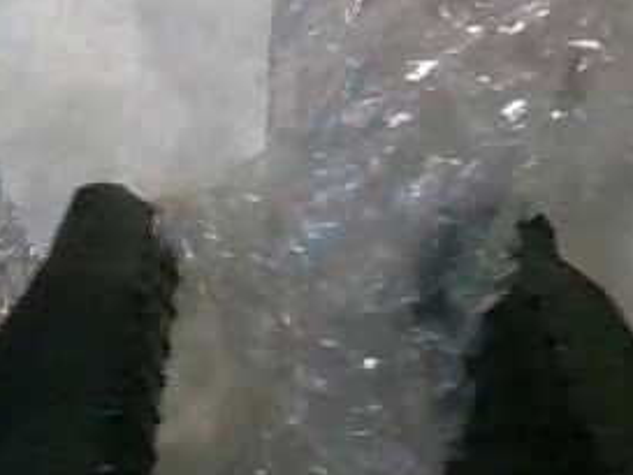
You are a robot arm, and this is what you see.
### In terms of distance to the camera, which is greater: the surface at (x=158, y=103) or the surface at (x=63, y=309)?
The surface at (x=158, y=103).

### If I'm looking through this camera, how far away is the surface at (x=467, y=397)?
Around 8.4 centimeters.

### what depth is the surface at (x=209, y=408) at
Around 9.8 centimeters.

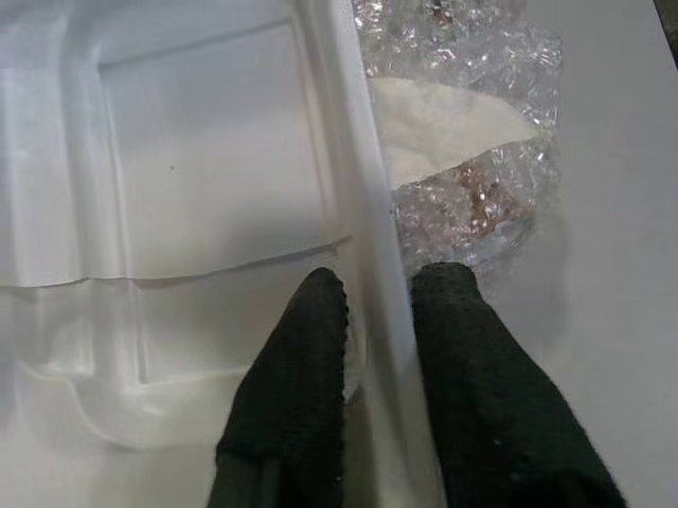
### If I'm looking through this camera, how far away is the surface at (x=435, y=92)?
Around 11.1 centimeters.

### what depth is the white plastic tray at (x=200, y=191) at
Around 12.5 centimeters.

